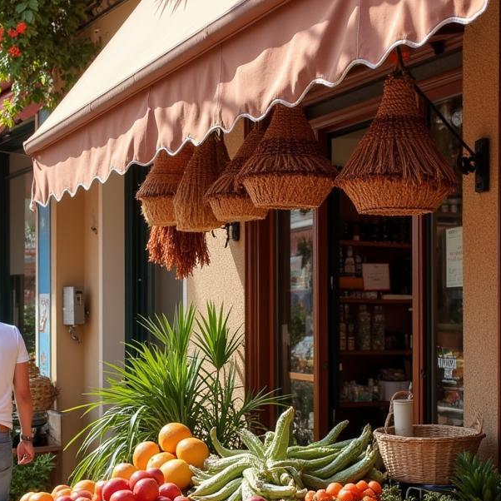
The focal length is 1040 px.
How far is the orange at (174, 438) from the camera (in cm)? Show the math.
Opposite edges: (184, 424), (161, 450)
Actual size ≈ 18.1 cm
Apparent size = sqrt((184 - 161)^2 + (450 - 424)^2) = 35 px
Distance from the camera = focal length * actual size / apparent size = 1040 * 18.1 / 35 = 537.8 cm
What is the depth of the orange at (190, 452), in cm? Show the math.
Opposite edges: (178, 443), (206, 459)
Actual size ≈ 16.8 cm
Apparent size = sqrt((206 - 178)^2 + (459 - 443)^2) = 32 px
Distance from the camera = focal length * actual size / apparent size = 1040 * 16.8 / 32 = 546.0 cm
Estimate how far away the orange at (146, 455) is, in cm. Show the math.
Opposite edges: (156, 442), (135, 468)
Actual size ≈ 17.7 cm
Apparent size = sqrt((156 - 135)^2 + (468 - 442)^2) = 33 px
Distance from the camera = focal length * actual size / apparent size = 1040 * 17.7 / 33 = 557.8 cm
